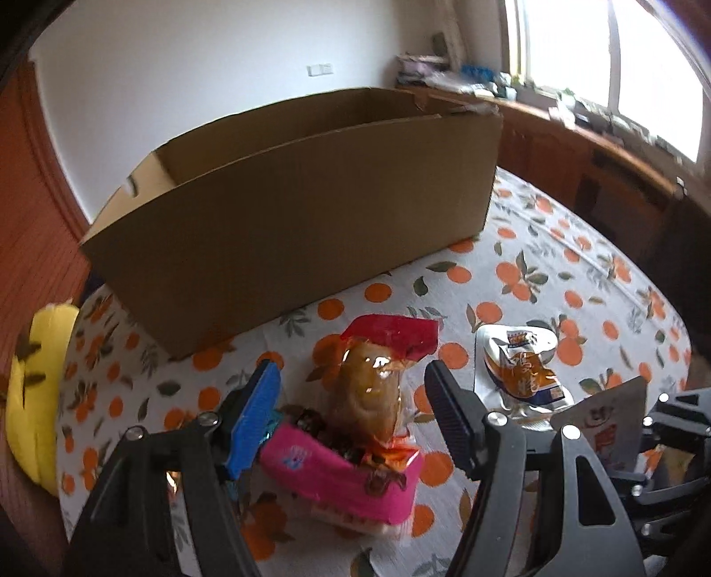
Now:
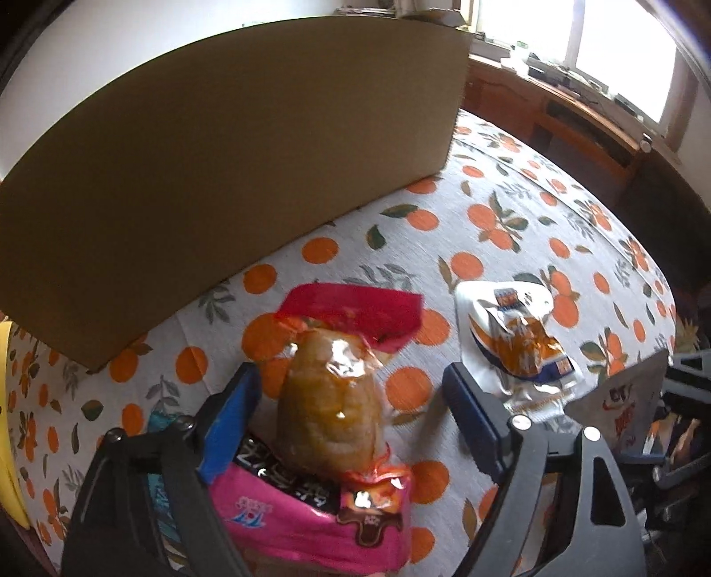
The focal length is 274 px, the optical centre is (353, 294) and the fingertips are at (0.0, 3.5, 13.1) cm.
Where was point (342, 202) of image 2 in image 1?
[397, 257]
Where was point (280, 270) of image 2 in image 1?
[347, 304]
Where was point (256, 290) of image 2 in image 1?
[327, 317]
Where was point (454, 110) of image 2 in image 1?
[489, 184]
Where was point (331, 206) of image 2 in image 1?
[389, 260]
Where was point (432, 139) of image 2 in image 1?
[470, 208]
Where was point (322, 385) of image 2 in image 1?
[360, 370]
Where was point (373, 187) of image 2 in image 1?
[422, 247]
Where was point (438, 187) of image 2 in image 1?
[475, 247]
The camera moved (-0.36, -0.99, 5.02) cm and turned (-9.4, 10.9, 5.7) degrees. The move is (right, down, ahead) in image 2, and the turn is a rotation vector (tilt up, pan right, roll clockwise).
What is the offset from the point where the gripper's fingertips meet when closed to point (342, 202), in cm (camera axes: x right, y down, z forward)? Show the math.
Same point in image 1: (397, 257)
Lens distortion: small
Corrected for the turn = (397, 257) rotated by (9.4, -10.9, -5.7) degrees = (339, 209)
Shift in y = 209 - 202 = 7 px, too small to triangulate
Depth by eye ~ 16.2 cm
Right of the camera ~ -0.7 cm
Down from the camera ~ -5.7 cm
Offset = (right, down, depth) - fingertips = (-0.7, -5.7, 16.2) - (0.0, 3.5, 13.1) = (-0.7, -9.2, 3.1) cm
Between the fingers? no
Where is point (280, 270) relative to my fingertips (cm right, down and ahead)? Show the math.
Same point in image 1: (347, 304)
Lens distortion: too large to triangulate
Depth by eye ~ 15.0 cm
Right of the camera = (x - centre x) * depth / focal length = (280 - 353) * 15.0 / 274 = -4.0 cm
Down from the camera = (y - centre y) * depth / focal length = (270 - 294) * 15.0 / 274 = -1.3 cm
Offset = (right, down, depth) - fingertips = (-4.0, -1.3, 15.0) - (0.0, 3.5, 13.1) = (-4.0, -4.8, 1.9) cm
Between the fingers? no
